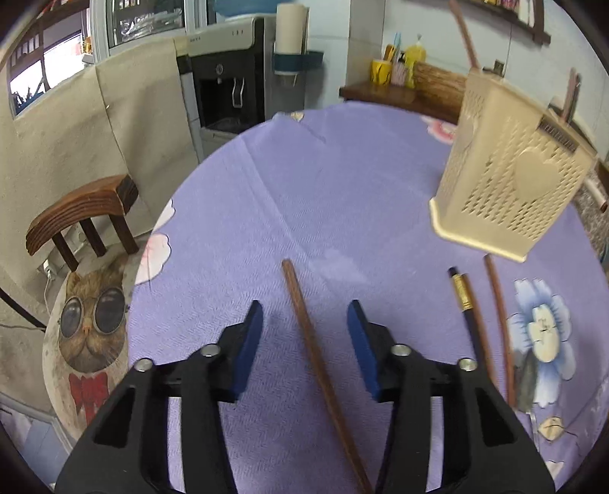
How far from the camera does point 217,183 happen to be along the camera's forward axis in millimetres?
244

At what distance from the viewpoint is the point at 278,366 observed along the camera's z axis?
0.127m

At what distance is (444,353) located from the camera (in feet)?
0.419

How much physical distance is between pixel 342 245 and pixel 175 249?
0.475 feet

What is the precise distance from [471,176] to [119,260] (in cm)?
47.5

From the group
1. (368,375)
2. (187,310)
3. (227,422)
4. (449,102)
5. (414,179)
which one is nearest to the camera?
(368,375)

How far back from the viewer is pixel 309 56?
0.528 meters

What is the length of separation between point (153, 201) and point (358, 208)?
85.6 cm

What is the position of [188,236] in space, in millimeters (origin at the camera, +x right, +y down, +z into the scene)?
(-105, -8, 193)

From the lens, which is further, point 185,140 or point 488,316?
point 185,140

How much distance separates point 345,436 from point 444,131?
53.8 cm

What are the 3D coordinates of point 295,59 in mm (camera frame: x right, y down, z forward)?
(-24, -526, 509)

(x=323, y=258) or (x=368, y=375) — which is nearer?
(x=368, y=375)

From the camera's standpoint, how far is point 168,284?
6.31 inches

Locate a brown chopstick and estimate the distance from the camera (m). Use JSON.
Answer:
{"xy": [320, 364], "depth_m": 0.128}

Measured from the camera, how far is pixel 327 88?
2.360 ft

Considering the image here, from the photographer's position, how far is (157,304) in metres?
0.149

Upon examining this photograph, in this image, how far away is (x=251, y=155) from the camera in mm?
281
